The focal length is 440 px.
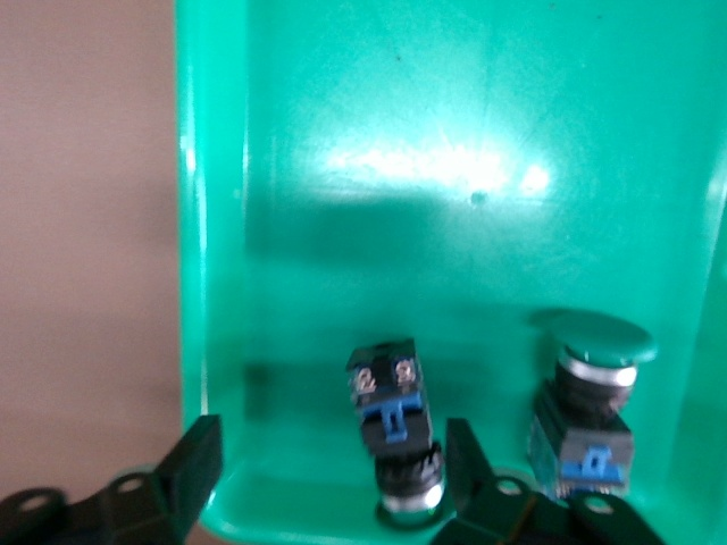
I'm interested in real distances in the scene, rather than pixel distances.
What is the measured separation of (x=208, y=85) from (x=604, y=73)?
0.163m

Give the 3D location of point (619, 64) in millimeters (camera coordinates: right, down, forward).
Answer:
(105, -87, 180)

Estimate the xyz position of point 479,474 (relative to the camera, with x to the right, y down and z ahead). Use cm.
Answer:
(3.0, 5.3, 11.6)

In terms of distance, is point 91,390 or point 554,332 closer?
point 554,332

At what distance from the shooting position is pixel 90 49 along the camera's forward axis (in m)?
0.192

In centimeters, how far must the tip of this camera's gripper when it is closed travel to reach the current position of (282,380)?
5.9

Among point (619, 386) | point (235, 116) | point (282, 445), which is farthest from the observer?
point (282, 445)

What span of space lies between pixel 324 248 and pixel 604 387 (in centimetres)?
13.0

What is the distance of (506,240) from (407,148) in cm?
6.0

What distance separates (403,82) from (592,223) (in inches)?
4.03

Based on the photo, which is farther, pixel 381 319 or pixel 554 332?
pixel 381 319

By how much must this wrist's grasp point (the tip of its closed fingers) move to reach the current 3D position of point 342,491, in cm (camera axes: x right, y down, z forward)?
(-0.1, 4.9, 5.5)

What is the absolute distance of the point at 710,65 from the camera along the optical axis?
17.7 cm

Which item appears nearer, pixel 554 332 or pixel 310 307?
pixel 554 332

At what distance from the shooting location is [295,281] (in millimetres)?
205

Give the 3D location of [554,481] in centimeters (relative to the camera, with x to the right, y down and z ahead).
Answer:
(7.7, 8.5, 17.9)

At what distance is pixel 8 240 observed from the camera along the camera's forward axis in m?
0.210

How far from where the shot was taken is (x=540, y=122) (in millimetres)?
186

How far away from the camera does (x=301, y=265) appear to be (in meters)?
0.204

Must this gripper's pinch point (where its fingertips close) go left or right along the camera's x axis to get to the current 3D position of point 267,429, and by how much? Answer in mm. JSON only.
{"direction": "left", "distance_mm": 39}

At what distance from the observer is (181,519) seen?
0.388 feet

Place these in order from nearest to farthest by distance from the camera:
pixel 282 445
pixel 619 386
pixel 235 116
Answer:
1. pixel 619 386
2. pixel 235 116
3. pixel 282 445

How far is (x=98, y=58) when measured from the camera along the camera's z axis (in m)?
0.192

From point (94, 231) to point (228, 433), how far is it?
0.116m

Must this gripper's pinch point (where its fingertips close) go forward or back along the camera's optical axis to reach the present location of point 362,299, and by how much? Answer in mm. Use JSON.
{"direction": "forward", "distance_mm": 41}

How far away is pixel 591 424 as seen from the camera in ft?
0.574

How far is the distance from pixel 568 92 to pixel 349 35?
0.095m
